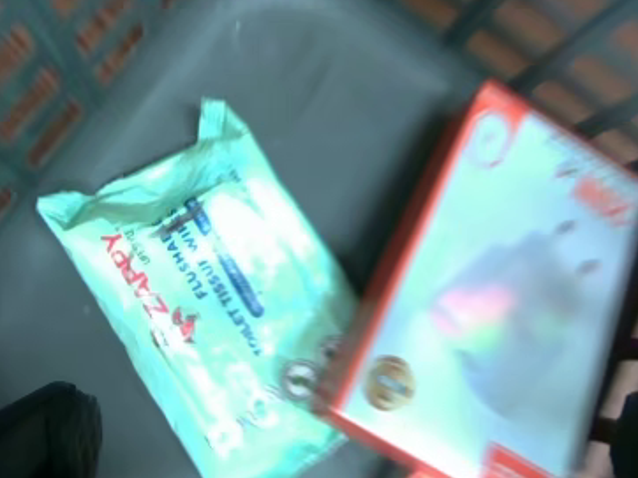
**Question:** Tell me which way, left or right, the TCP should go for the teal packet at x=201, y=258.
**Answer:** left

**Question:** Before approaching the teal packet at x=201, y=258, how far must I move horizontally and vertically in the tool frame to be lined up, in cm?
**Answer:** 5.2 cm left; 3.0 cm down

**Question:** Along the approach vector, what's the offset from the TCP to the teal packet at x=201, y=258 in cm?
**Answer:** about 10.3 cm

